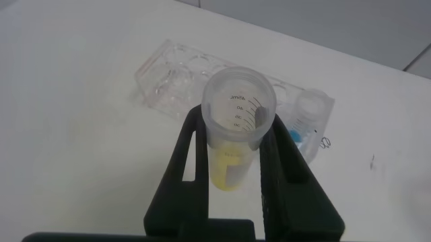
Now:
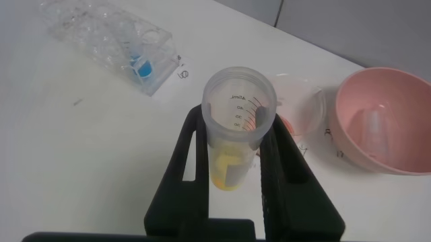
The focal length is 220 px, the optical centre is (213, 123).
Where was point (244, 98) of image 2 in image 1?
moved
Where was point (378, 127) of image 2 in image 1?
out of view
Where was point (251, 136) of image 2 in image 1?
moved
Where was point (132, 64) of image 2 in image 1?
hidden
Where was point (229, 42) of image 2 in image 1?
[355, 93]
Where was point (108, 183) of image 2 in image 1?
out of view
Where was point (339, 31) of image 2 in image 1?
out of view
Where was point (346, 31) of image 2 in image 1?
out of view
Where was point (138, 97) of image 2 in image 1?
hidden
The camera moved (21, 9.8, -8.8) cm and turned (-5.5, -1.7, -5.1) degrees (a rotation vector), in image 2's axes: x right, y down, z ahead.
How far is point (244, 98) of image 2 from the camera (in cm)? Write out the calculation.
In image 1: it moved, so can't triangulate
Depth ≈ 11.8 cm
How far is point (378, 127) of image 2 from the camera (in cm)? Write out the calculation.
In image 1: out of view, so can't triangulate
Depth ≈ 32.8 cm
